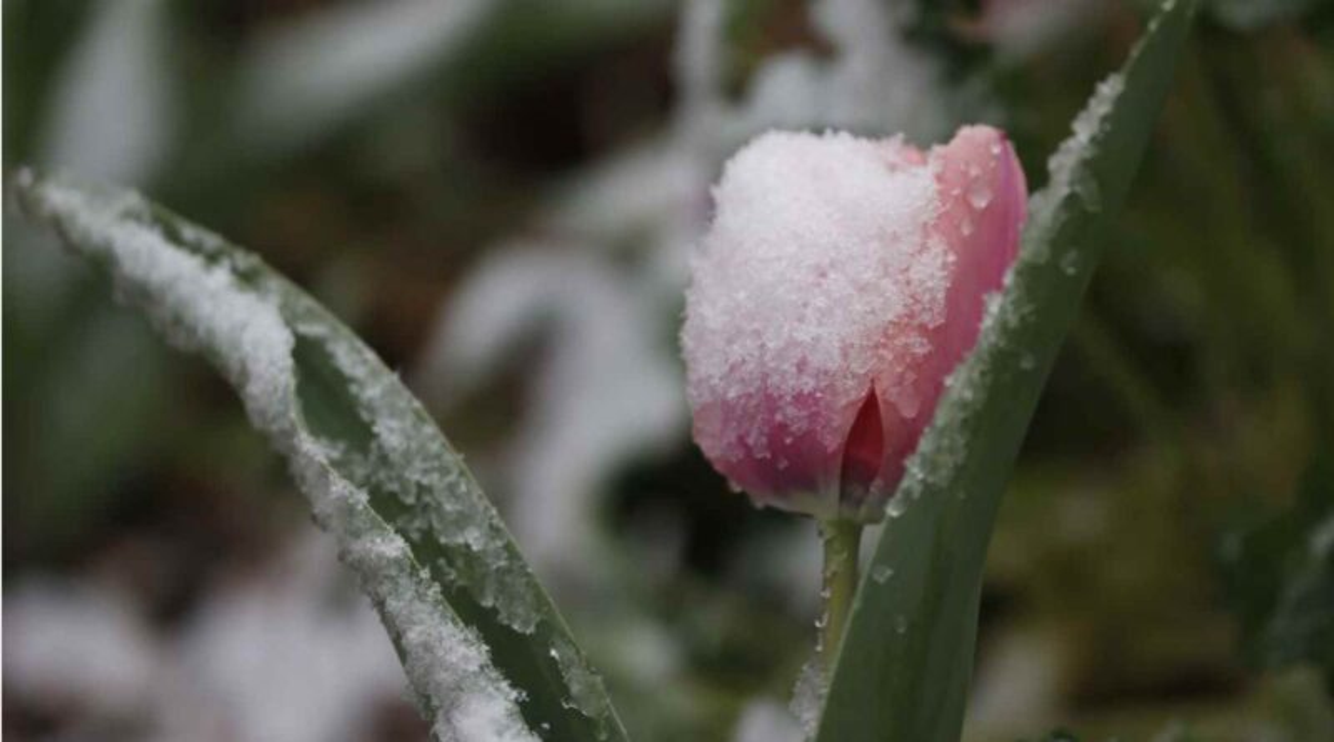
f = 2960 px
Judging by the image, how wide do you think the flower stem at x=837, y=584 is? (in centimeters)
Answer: 0.4 cm
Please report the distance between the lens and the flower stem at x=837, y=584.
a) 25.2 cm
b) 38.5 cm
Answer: b
